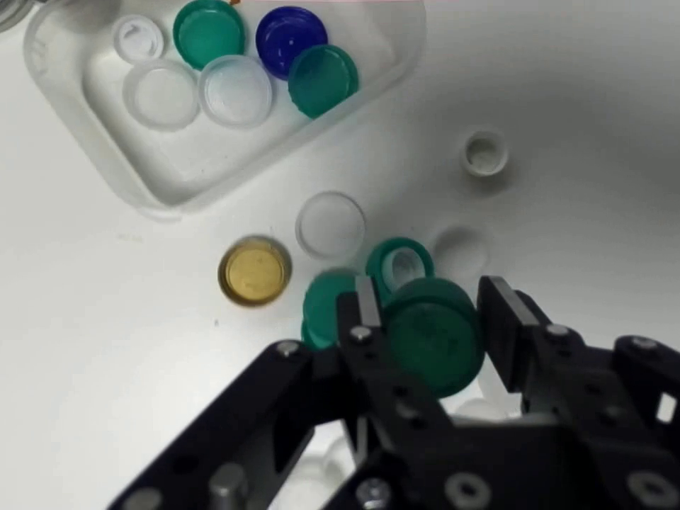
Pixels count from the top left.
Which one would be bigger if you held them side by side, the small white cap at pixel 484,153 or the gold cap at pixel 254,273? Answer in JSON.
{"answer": "gold cap"}
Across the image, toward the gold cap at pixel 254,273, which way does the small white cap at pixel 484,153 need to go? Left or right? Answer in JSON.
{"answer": "left"}
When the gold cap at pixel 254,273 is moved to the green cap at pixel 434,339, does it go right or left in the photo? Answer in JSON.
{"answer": "right"}
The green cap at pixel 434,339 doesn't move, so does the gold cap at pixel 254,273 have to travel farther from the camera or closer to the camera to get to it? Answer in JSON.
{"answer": "closer"}
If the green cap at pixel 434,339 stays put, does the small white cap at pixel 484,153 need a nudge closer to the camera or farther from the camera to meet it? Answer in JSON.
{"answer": "closer"}
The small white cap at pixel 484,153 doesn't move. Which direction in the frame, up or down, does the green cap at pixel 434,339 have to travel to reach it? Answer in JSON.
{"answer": "up"}
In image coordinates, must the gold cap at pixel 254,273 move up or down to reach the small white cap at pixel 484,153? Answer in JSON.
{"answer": "up"}
